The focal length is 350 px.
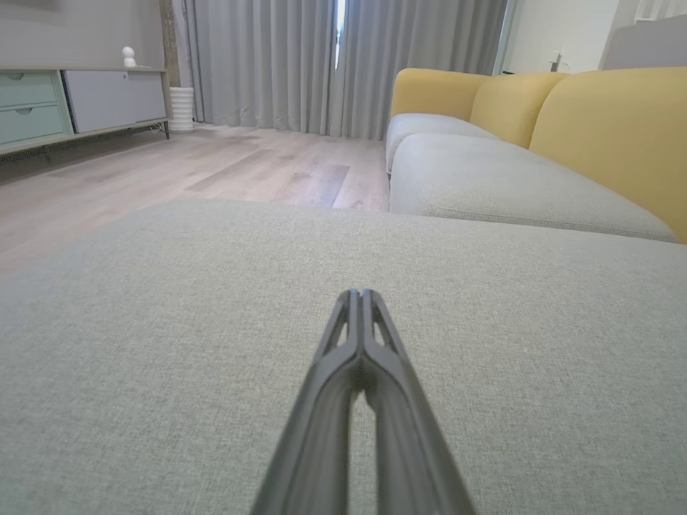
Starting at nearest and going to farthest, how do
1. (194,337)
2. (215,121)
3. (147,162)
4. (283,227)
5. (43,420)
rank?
(43,420)
(194,337)
(283,227)
(147,162)
(215,121)

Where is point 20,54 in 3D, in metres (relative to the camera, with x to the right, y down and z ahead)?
(-1.736, -1.097, 1.885)

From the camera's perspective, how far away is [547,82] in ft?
5.040

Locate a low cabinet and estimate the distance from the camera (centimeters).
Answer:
[29,108], 164.8 centimeters

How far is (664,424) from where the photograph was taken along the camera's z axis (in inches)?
7.53

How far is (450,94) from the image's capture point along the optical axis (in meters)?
2.587

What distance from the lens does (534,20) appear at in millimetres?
2407

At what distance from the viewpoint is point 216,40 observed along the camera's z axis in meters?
3.423

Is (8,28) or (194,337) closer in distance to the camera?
(194,337)

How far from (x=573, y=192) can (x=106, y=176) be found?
80.27 inches

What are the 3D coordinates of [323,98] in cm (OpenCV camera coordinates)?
(-19.1, -157.8, 353.0)

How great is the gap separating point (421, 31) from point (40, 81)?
2.888 m

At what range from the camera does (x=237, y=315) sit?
259mm

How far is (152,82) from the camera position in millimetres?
2513

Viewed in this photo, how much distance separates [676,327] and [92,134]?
2.576 m

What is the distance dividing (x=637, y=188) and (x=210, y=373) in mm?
1081

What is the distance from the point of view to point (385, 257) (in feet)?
1.140

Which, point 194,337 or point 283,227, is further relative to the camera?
point 283,227
